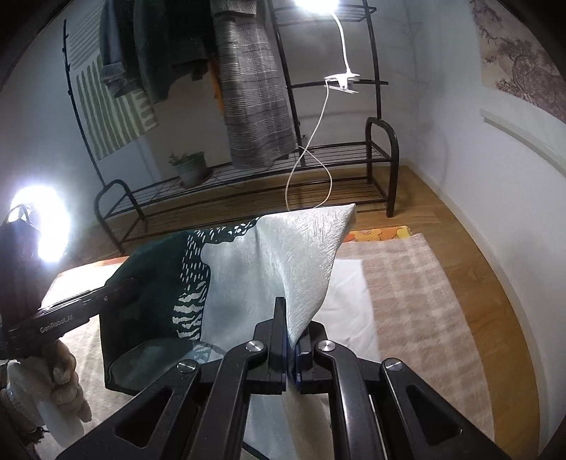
nearer of the spot at (209, 120) and the spot at (272, 237): The spot at (272, 237)
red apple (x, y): Not visible
the metal rack at pixel (382, 152) depth estimate: 780 millimeters
the spot at (148, 311) distance from lens: 175 millimeters
blanket position in the image: (407, 283)
